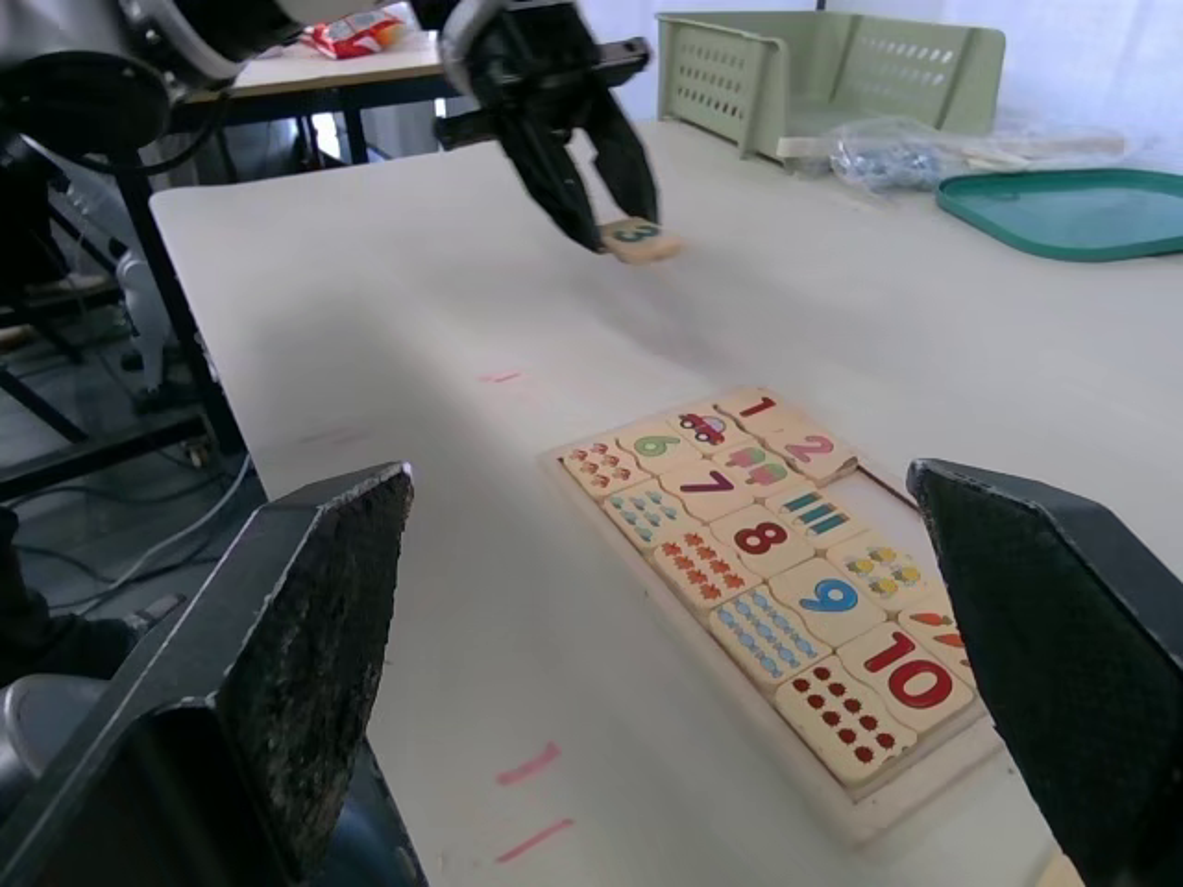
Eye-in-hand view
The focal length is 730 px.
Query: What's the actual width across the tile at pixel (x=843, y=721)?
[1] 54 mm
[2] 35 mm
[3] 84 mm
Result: 2
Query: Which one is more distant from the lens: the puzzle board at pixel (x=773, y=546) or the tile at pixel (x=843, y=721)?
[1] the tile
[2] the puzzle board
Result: 2
